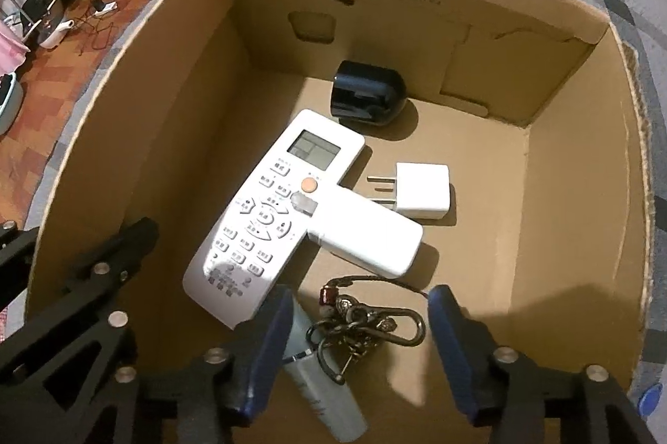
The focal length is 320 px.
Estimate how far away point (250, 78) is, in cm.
21.5
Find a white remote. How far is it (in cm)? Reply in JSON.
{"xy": [274, 213], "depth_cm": 17.2}
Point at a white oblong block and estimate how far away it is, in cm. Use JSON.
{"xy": [368, 236], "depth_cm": 14.6}
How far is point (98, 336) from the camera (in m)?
0.068
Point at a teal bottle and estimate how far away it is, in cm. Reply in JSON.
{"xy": [324, 391], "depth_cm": 14.4}
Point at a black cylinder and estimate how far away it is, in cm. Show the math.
Pixel: (368, 100)
Opposite edges: (332, 89), (405, 100)
Span in the image = √((405 − 332)² + (100 − 89)²) = 74 px
True span ≈ 4.3 cm
Distance = focal length × true span ÷ span in the image = 320 × 4.3 ÷ 74 = 18.6 cm
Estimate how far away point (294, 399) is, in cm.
16.2
